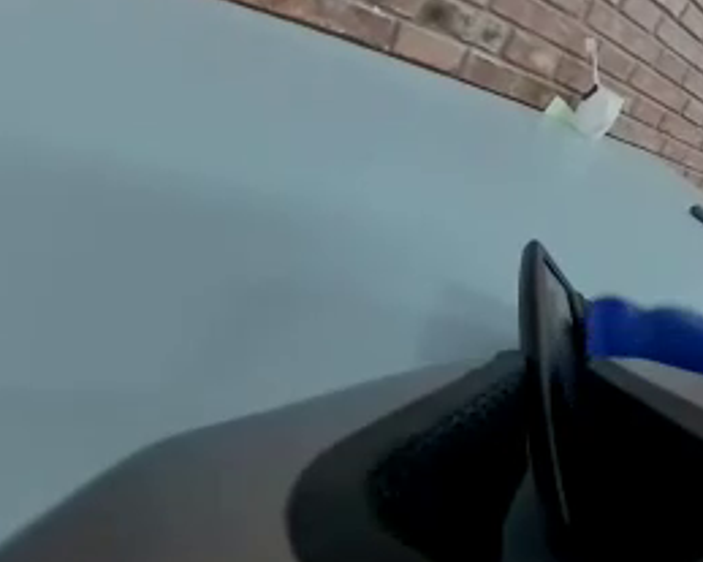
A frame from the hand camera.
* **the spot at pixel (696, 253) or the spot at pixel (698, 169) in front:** spot at pixel (696, 253)
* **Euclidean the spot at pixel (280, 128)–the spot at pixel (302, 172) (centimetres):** 5.1
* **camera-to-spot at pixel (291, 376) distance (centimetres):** 15.5
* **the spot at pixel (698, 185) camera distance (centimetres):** 88.9
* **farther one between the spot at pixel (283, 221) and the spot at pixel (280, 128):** spot at pixel (280, 128)
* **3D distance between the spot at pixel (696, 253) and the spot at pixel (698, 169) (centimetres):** 81.7
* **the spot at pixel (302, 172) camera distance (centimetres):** 25.2
